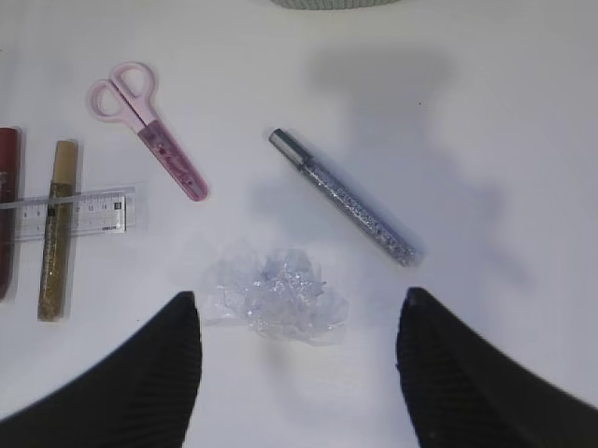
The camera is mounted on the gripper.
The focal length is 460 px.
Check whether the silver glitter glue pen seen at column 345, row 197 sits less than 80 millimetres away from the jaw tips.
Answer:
No
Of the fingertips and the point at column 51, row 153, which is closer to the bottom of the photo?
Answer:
The fingertips
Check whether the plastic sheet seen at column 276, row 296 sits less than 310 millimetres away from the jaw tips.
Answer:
Yes
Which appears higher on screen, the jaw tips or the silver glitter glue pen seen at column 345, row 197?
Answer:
The silver glitter glue pen seen at column 345, row 197
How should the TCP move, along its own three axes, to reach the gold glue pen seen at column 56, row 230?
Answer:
Left 167 millimetres / down 78 millimetres / forward 198 millimetres
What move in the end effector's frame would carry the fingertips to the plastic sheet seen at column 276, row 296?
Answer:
Left 11 millimetres / down 112 millimetres / forward 161 millimetres
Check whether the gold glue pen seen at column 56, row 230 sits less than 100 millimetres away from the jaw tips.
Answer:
No
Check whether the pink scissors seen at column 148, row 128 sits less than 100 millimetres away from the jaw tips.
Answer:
No
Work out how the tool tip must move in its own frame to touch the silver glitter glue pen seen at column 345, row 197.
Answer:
Right 36 millimetres / down 47 millimetres / forward 180 millimetres
